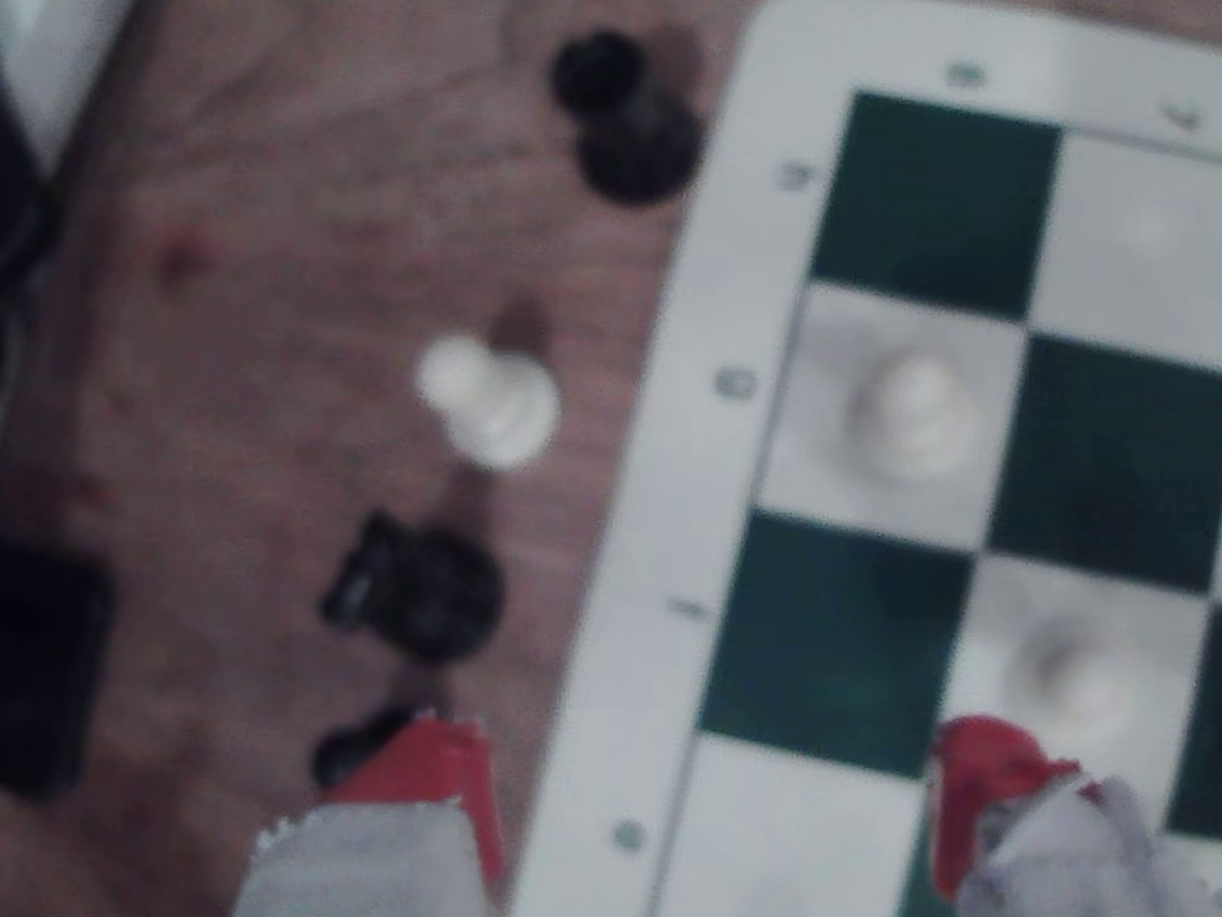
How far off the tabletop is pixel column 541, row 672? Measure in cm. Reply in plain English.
It's 0.0 centimeters up.
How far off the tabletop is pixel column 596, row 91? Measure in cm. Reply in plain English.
Its height is 3.1 centimeters.
